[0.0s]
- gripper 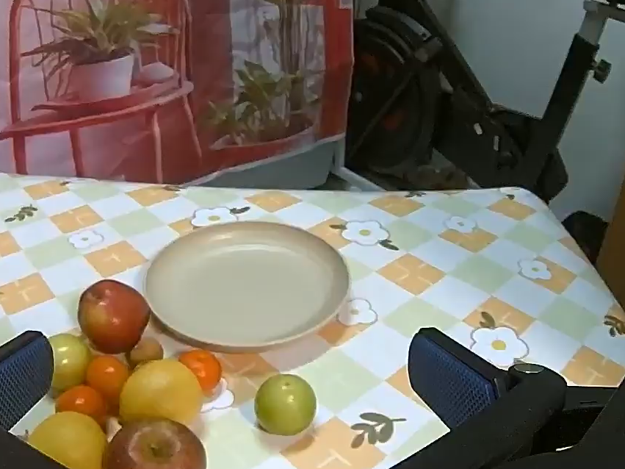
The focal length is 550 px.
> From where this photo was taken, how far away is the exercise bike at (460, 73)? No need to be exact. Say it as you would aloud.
One hundred thirty centimetres.
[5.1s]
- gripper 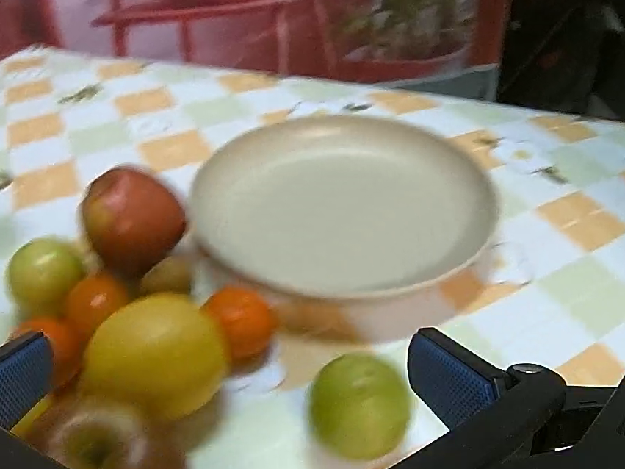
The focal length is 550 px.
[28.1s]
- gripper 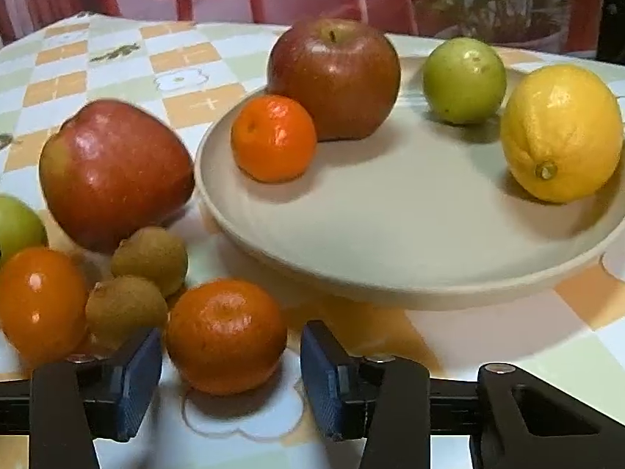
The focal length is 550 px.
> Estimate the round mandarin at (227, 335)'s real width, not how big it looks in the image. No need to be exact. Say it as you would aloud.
Three centimetres.
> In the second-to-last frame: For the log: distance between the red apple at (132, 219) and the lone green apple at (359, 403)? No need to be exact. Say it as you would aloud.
Sixteen centimetres.
